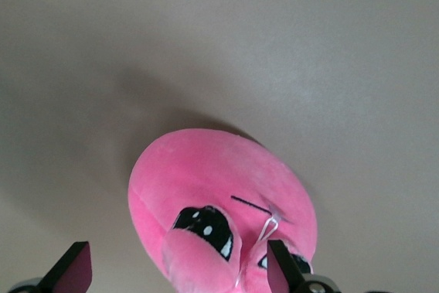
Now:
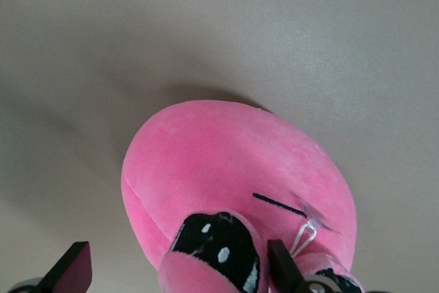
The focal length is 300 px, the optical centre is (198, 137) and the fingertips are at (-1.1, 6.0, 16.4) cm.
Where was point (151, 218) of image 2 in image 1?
[153, 216]
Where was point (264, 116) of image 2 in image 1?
[242, 141]
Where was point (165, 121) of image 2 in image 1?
[165, 144]
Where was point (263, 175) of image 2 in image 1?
[239, 183]
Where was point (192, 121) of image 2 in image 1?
[186, 144]
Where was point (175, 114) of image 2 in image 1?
[173, 138]
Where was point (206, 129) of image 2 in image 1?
[197, 149]
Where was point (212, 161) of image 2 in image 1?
[200, 173]
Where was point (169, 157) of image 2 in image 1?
[168, 170]
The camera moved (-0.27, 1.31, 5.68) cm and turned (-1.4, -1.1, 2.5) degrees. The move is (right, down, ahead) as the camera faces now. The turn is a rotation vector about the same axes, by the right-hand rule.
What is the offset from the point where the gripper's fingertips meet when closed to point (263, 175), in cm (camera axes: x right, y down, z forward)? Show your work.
In image 1: (239, 183)
Lens distortion: small
With the camera's turn undone = (239, 183) rotated by (1.4, 1.1, -2.5) degrees = (247, 174)
Disparity in x = 247 − 263 = -16 px
Pixels from centre = 247 − 198 = 49 px
Depth = (focal length × move right − pixels from centre × move ahead) / disparity = (300 × (-0.27) − 49 × 5.68) / (-16) = (-81 − 278.32) / (-16) = -359.32 / (-16) = 22.5 cm
Right of the camera = (x − centre x) × depth / focal length = (263 − 198) × 22.5 / 300 = 4.9 cm
Down from the camera = (y − centre y) × depth / focal length = (175 − 137) × 22.5 / 300 = 2.9 cm
From the fingertips = (right, down, depth) − fingertips = (4.9, 2.9, 22.5) − (-1.1, 6.0, 16.4) = (6.0, -3.1, 6.1) cm
If I closed now, would that point be between the fingertips? no
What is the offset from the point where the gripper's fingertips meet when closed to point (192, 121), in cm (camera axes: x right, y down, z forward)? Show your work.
In image 1: (186, 144)
Lens distortion: small
With the camera's turn undone = (186, 144) rotated by (1.4, 1.1, -2.5) degrees = (192, 137)
Disparity in y = 137 − 121 = 16 px
Pixels from centre = 137 − 137 = 0 px
Depth = (focal length × move down − pixels from centre × move ahead) / disparity = (300 × 1.31 − 0 × 5.68) / 16 = (393 − 0) / 16 = 393 / 16 = 24.6 cm
Right of the camera = (x − centre x) × depth / focal length = (192 − 198) × 24.6 / 300 = -0.5 cm
Down from the camera = (y − centre y) × depth / focal length = (121 − 137) × 24.6 / 300 = -1.3 cm
From the fingertips = (right, down, depth) − fingertips = (-0.5, -1.3, 24.6) − (-1.1, 6.0, 16.4) = (0.6, -7.3, 8.2) cm
If I closed now, would that point be between the fingertips? no
